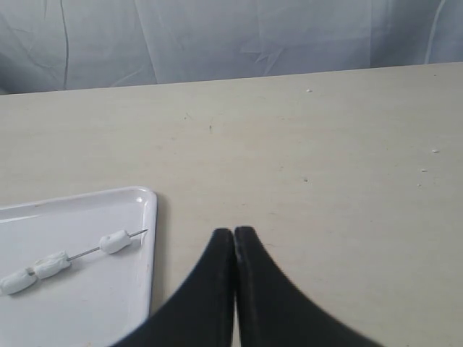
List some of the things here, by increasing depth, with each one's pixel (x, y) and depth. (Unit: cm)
1. white tray: [96, 301], 31.2 cm
2. white skewered marshmallow stick: [49, 266], 34.0 cm

